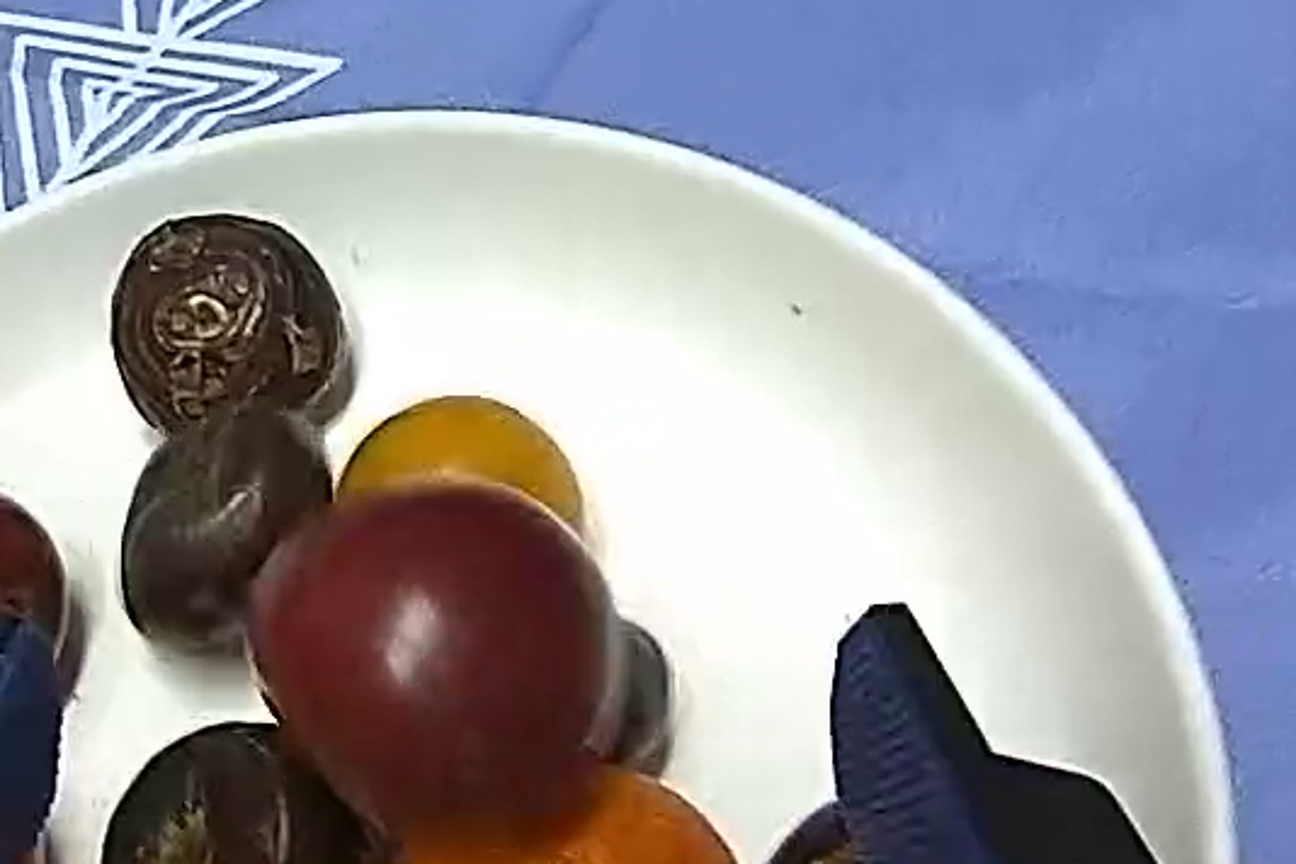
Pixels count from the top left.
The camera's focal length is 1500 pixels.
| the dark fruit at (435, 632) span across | 3.9 centimeters. |
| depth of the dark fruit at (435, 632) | 15.1 centimeters. |
